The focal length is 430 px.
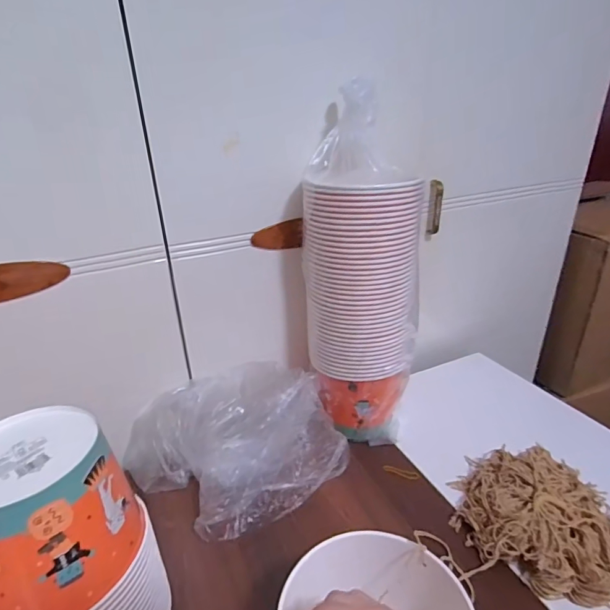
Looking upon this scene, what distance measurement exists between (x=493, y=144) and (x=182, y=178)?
81.2 centimetres

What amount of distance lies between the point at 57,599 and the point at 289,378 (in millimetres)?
430

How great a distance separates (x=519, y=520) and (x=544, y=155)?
868mm

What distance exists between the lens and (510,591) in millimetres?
499

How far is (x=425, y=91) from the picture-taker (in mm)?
1203

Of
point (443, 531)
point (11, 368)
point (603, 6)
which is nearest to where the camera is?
point (443, 531)

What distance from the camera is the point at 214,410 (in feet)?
2.061

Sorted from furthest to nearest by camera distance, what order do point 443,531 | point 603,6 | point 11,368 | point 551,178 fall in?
point 551,178 > point 603,6 > point 11,368 > point 443,531

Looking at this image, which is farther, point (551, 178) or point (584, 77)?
point (551, 178)

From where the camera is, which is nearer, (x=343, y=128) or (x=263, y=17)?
(x=343, y=128)

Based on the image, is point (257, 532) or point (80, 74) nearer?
point (257, 532)

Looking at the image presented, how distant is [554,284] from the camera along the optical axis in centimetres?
110.6

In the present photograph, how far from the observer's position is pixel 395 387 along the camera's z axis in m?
0.704

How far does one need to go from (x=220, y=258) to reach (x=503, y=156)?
84.8cm

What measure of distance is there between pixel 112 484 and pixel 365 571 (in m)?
0.257

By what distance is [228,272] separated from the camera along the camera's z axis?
2.370 ft

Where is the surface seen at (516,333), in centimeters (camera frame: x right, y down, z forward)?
(62.9, 8.6, 126.7)

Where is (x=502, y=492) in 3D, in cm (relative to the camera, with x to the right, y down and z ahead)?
(26.0, 24.6, 56.0)

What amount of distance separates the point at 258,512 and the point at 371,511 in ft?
0.540

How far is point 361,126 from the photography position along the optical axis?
59.6cm

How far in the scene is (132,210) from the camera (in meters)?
0.957

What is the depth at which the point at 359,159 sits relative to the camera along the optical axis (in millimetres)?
589

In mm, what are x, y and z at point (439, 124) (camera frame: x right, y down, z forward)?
(386, -519, 1220)
